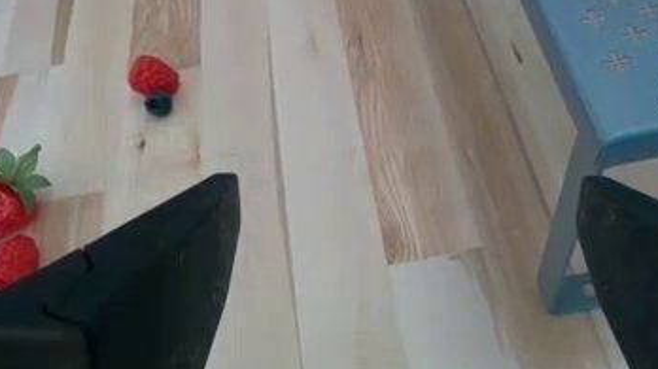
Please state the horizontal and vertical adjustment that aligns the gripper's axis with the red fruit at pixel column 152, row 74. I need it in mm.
Left: 125 millimeters, then down: 56 millimeters.
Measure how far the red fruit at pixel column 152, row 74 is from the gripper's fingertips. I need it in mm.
270 millimeters.
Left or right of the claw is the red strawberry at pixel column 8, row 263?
Left.
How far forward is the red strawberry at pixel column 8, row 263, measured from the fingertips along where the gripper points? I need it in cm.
14.3 centimeters.
